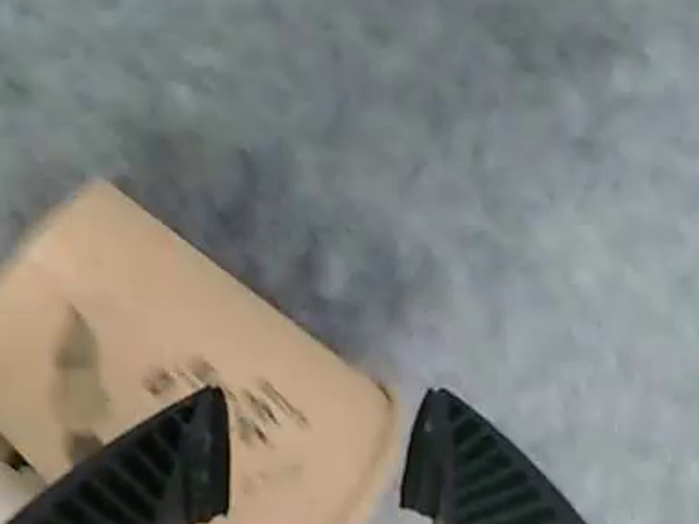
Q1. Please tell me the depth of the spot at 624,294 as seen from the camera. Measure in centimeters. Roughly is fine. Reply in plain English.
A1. Measured from the camera, the spot at 624,294 is 25 centimeters away.

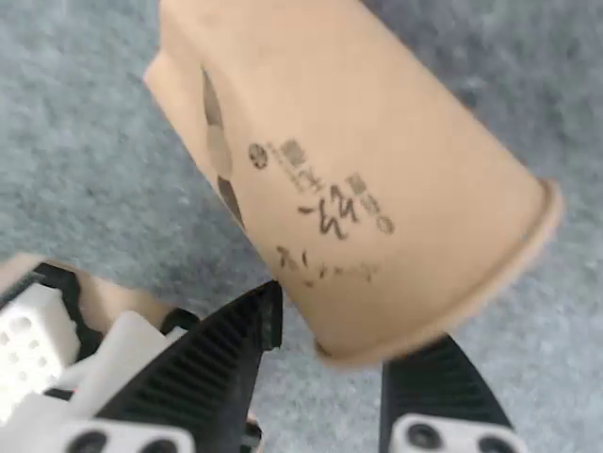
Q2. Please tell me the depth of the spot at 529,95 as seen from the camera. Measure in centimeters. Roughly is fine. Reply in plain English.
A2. Measured from the camera, the spot at 529,95 is 15 centimeters away.

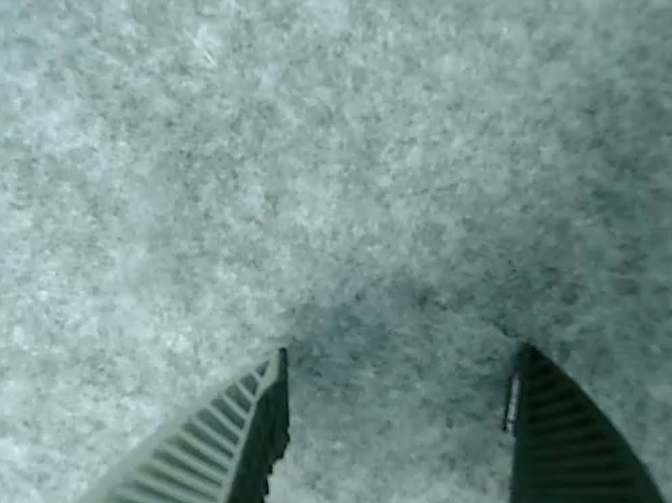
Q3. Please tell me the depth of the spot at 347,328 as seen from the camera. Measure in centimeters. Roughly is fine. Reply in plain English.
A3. Measured from the camera, the spot at 347,328 is 12 centimeters away.

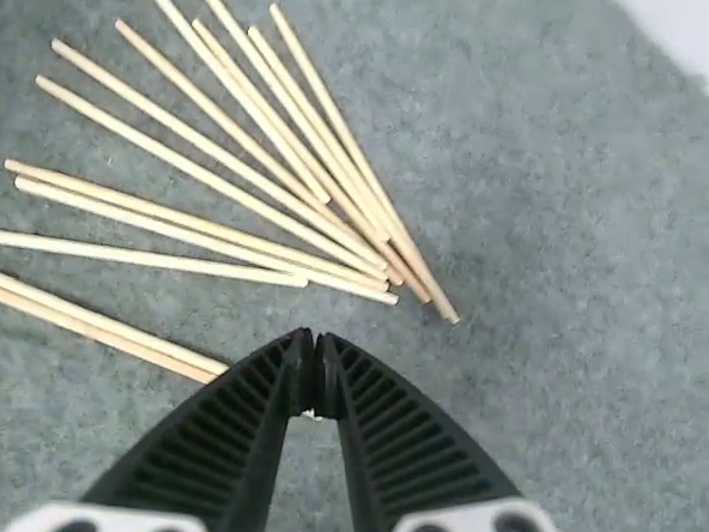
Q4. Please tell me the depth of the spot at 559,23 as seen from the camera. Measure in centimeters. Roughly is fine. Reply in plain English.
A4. Measured from the camera, the spot at 559,23 is 36 centimeters away.

